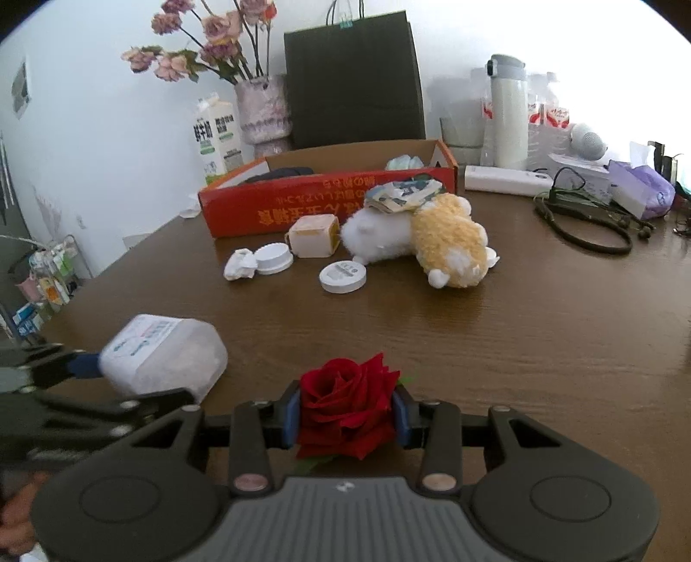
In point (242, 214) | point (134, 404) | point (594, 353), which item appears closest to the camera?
point (134, 404)

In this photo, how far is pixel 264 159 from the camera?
54.9 centimetres

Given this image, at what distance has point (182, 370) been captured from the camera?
17.9 centimetres

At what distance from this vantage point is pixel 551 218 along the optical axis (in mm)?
331

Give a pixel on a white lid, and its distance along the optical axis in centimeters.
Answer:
[272,258], 30.8 centimeters

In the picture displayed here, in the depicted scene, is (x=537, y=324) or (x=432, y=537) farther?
(x=537, y=324)

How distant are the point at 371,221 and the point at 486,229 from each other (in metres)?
0.155

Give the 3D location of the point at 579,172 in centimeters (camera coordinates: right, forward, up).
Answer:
(35.9, 36.5, 21.4)

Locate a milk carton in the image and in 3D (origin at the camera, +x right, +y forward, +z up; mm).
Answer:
[215, 136], at (-271, 553, 358)

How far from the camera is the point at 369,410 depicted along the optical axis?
0.119m

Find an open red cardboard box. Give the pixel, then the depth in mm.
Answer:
(328,199), 355 mm

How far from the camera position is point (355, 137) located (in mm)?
548

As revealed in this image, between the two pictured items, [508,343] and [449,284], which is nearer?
[508,343]

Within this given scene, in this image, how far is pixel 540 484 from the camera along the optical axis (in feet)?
0.160

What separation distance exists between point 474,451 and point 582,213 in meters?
0.390

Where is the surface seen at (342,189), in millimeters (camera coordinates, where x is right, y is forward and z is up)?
(-6, 342, 135)

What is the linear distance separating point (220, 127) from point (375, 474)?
0.677 metres

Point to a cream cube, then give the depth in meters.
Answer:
(312, 236), 0.314 meters

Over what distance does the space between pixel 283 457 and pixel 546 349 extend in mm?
181

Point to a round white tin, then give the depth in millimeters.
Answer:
(343, 277), 273 millimeters

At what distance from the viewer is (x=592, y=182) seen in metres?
0.362

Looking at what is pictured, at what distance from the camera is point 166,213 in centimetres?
97.8
